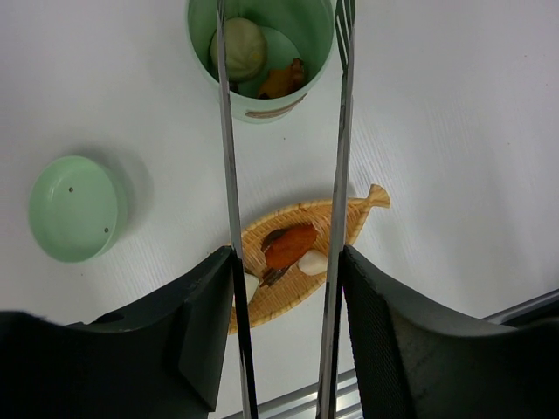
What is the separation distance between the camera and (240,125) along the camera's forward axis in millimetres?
389

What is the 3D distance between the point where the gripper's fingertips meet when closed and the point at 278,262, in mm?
240

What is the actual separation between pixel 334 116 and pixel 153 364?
1.217 feet

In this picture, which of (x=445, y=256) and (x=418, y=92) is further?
(x=445, y=256)

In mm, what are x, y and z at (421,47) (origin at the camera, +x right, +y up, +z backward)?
(160, 189, -393)

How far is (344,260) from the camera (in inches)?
5.34

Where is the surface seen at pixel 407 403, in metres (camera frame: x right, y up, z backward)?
(0.025, -0.040, -0.069)

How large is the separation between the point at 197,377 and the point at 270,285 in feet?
1.047

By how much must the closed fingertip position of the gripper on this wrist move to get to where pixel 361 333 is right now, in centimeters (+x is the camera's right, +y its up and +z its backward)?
(2.4, -2.0, 4.0)

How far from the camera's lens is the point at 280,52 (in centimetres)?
37.9

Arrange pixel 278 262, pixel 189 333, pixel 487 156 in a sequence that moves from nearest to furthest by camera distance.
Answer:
pixel 189 333 → pixel 278 262 → pixel 487 156

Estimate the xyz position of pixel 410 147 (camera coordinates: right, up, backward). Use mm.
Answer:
(152, 75, -411)

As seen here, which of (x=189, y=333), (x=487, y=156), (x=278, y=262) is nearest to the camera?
(x=189, y=333)

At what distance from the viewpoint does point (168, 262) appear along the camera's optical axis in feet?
1.333

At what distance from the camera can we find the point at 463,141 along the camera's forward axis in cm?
41.6

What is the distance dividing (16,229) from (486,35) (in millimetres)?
590

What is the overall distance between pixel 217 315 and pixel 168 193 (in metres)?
0.307

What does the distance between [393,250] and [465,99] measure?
203 mm

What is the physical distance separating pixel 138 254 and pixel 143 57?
0.222 m

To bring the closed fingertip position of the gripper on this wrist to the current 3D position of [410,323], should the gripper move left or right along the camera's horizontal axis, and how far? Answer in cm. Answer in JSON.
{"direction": "right", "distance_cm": 2.4}

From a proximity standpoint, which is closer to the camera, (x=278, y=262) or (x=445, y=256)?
(x=278, y=262)

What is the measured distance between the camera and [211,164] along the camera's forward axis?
1.289ft

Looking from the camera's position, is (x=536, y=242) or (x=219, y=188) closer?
(x=219, y=188)

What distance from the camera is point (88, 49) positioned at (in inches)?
14.28

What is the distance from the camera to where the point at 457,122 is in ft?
1.349

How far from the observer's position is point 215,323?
0.110 meters

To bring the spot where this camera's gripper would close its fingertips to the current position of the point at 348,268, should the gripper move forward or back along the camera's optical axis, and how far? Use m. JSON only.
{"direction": "back", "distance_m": 0.020}
